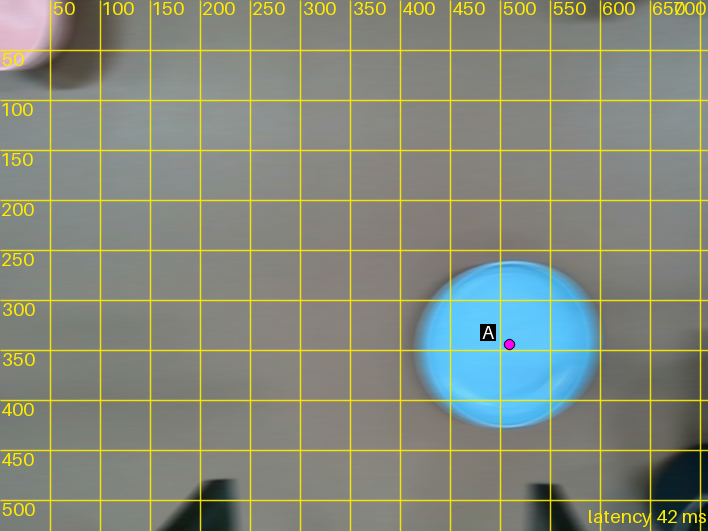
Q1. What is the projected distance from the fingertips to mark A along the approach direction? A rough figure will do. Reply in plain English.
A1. Looking down the gripper's axis, the fingertips are behind mark A by 42cm.

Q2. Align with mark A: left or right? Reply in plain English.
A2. Compared with the jaws, mark A is off to the right.

